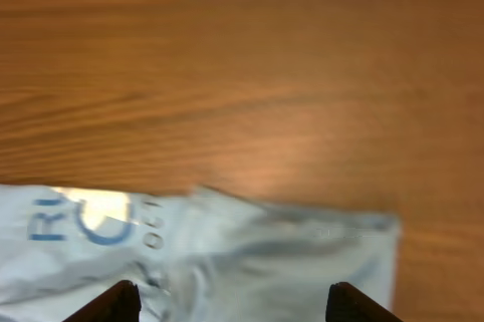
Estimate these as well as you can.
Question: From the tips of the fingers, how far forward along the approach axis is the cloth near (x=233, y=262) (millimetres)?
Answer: 167 millimetres

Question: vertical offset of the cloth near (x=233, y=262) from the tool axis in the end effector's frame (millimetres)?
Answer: 121 millimetres down

